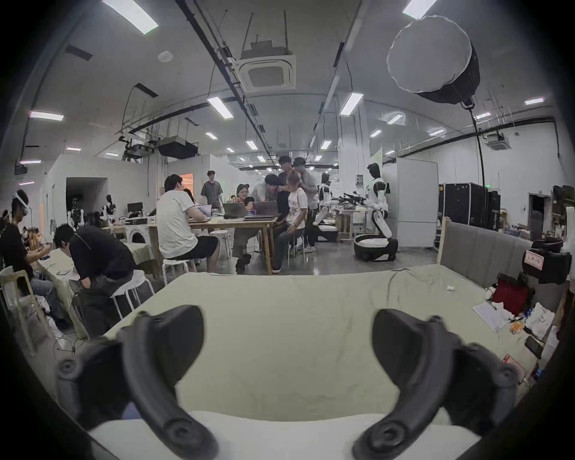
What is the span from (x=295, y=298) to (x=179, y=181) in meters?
1.652

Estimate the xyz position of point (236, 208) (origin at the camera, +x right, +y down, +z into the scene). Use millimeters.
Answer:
(-660, -280, 2106)

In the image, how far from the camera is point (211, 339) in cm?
50.9

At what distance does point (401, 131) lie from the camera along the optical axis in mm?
5696

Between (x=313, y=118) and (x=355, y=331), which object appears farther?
(x=313, y=118)

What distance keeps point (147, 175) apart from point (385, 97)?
993.0 centimetres

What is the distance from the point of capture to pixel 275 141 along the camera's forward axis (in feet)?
25.512

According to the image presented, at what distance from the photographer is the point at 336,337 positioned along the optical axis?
20.56 inches

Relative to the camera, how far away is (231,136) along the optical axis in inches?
266.06

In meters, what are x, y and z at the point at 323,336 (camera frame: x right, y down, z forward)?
(0.129, 0.386, 0.533)

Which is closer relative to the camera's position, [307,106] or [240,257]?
[240,257]

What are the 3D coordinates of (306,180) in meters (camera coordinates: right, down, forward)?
(0.303, -0.815, 2.704)

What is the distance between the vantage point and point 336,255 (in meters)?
2.890

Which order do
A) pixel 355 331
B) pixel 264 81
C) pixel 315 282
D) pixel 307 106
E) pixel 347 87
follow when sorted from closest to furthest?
pixel 355 331 < pixel 315 282 < pixel 264 81 < pixel 347 87 < pixel 307 106

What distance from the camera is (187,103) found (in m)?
3.697

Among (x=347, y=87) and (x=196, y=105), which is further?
(x=347, y=87)

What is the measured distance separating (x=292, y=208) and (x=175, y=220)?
1.536m

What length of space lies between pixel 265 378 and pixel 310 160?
8191 millimetres

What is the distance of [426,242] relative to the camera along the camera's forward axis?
2.703 meters

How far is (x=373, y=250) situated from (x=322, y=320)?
2.097 metres

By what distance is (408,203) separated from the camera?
2674 mm

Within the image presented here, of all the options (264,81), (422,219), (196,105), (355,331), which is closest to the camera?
(355,331)

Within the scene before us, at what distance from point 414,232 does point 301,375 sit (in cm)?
339.9
